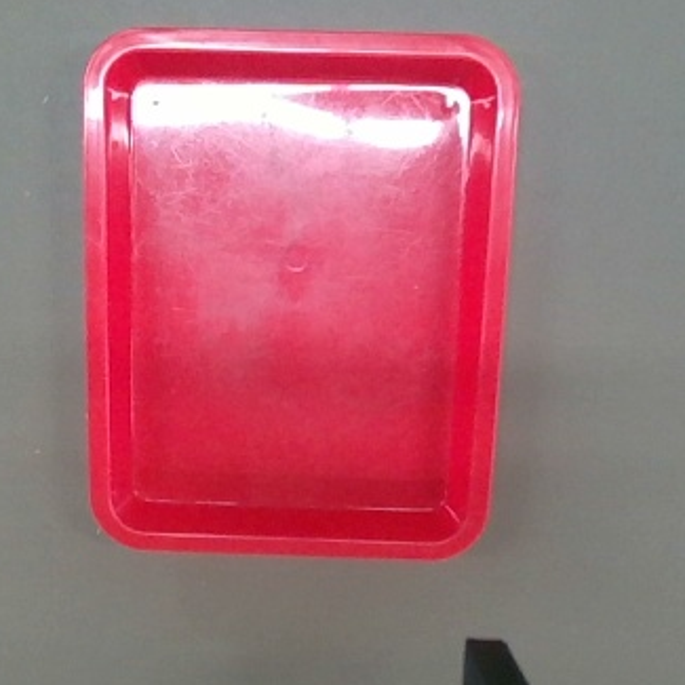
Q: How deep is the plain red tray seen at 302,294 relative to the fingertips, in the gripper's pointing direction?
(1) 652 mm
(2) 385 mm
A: 2
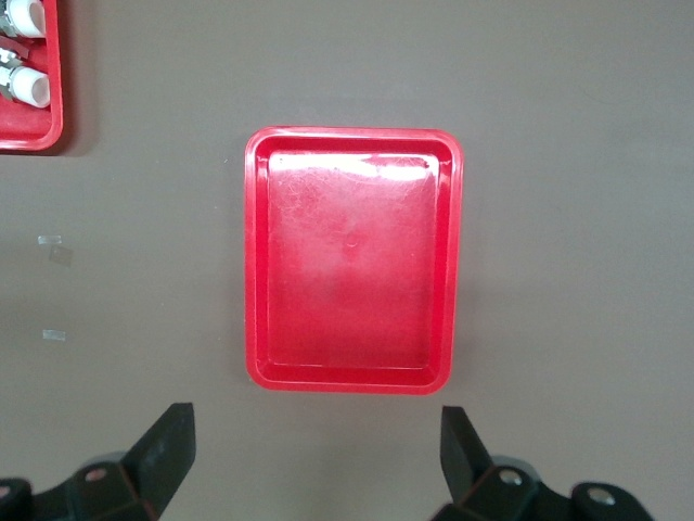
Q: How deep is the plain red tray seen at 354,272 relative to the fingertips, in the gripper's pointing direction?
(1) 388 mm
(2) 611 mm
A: 1
